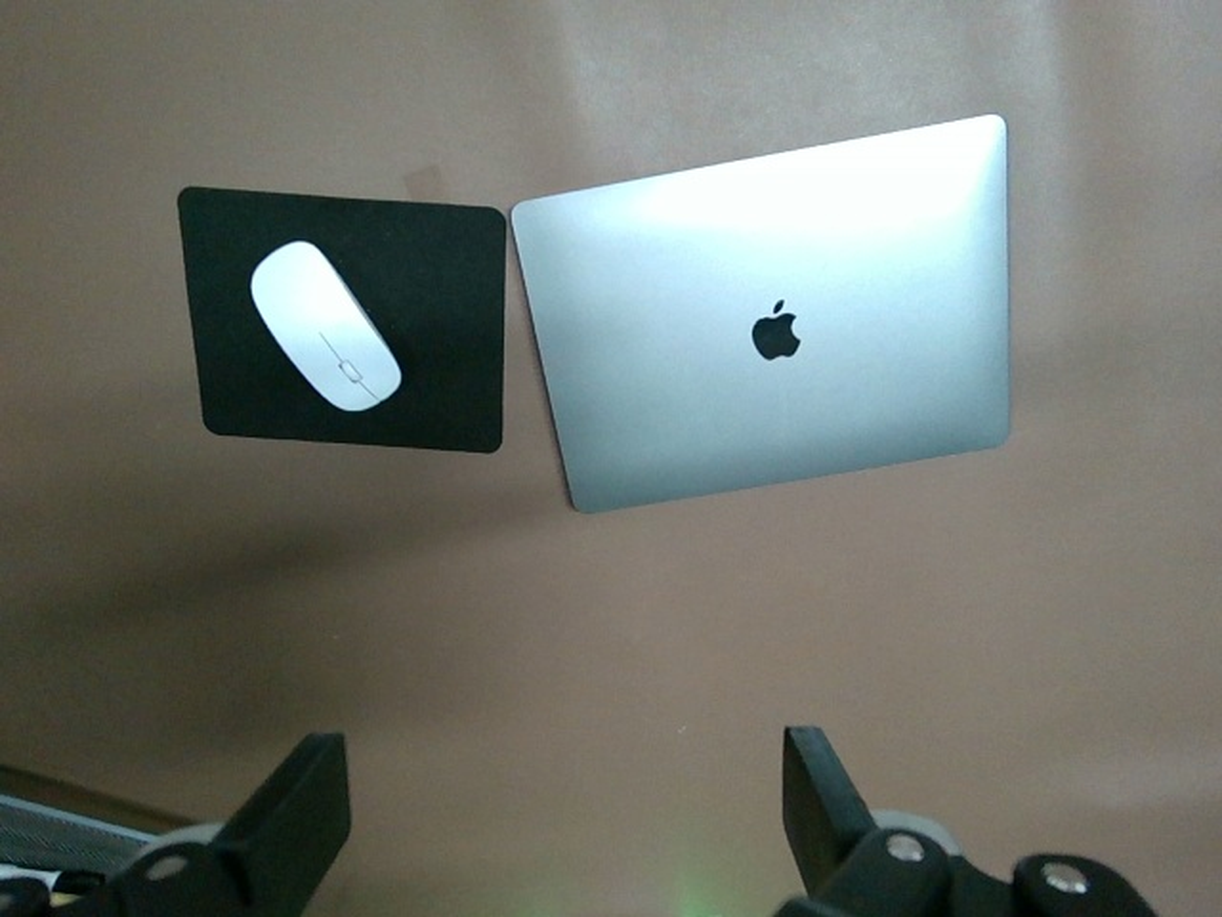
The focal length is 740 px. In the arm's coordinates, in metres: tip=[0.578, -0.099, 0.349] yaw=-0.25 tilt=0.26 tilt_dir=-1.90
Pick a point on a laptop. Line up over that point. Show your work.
Laptop: pixel (787, 316)
Spot straight below the gripper: (609, 381)
Offset right in the picture ≈ 0.116 m
Offset up in the picture ≈ 0.040 m
Picture right, in the arm's axes = (cos(yaw), sin(yaw)) = (cos(-0.25), sin(-0.25)) = (0.969, -0.247)
Picture up, in the arm's axes = (-sin(yaw), cos(yaw)) = (0.247, 0.969)
Move = offset right × picture right + offset up × picture up = 0.116 × (0.969, -0.247) + 0.040 × (0.247, 0.969) = (0.122, 0.010) m
New position = tip + move = (0.578, -0.099) + (0.122, 0.010) = (0.700, -0.089) m
Distance to move = √(0.122² + 0.010²) = 0.122 m
Already lined up (within 0.02 m)? 0.122 ≥ 0.02, so no
